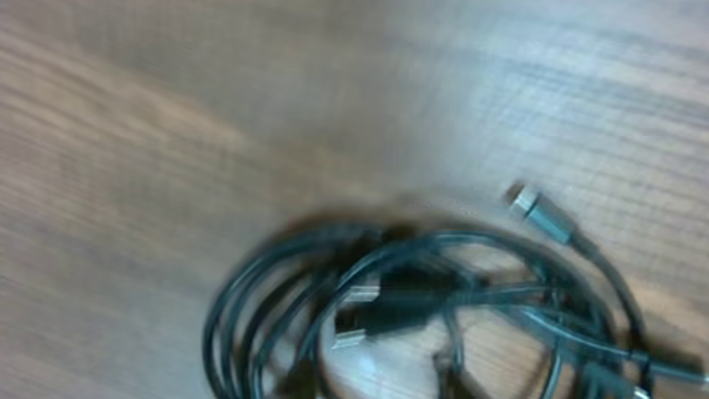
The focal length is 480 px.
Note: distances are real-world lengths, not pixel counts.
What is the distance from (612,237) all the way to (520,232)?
3.8 cm

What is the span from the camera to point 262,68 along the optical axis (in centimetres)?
19.5

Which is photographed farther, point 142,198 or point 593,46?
point 142,198

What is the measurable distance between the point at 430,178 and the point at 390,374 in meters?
0.09

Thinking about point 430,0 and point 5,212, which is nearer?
point 430,0

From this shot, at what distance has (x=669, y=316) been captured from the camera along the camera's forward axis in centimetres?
19.7

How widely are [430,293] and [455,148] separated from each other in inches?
2.46

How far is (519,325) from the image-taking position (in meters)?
0.20

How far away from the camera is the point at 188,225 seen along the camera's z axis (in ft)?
0.68

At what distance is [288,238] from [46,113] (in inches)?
4.41

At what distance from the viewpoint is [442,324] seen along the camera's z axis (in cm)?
20.6

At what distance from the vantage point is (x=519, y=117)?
18.9 centimetres

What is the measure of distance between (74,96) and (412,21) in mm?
141

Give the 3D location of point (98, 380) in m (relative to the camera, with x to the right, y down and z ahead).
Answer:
(-0.118, 0.084, 0.225)

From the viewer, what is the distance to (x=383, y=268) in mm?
204

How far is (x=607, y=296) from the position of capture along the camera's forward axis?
198 millimetres

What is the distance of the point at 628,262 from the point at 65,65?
24.6 cm

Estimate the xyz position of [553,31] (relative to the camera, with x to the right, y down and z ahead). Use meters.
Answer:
(0.077, -0.065, 0.182)

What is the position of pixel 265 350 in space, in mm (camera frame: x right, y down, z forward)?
(-40, 68, 215)

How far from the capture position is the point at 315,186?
201 mm

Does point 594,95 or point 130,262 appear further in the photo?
point 130,262
